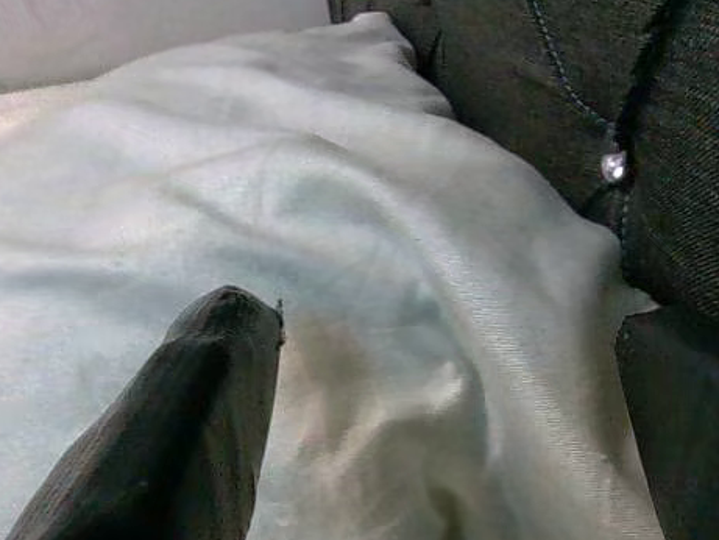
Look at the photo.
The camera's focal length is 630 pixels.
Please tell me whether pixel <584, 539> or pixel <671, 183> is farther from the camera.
pixel <671, 183>
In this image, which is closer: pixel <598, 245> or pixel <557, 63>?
pixel <598, 245>
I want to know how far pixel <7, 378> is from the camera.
14.3cm
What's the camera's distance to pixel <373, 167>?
15.7cm
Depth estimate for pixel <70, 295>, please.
15.2cm
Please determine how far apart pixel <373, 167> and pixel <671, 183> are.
7.1cm
